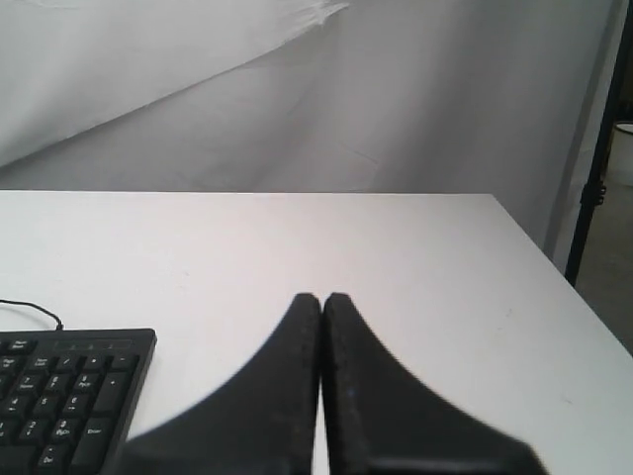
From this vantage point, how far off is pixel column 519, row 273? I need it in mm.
Approximately 534mm.

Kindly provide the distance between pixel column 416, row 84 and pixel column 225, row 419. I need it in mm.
Looks like 868mm.

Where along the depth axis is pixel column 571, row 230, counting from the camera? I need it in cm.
100.3cm, roughly.

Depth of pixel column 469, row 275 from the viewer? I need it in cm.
It's 52.5cm away.

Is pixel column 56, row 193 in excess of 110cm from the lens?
Nope.

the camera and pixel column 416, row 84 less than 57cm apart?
Nope.

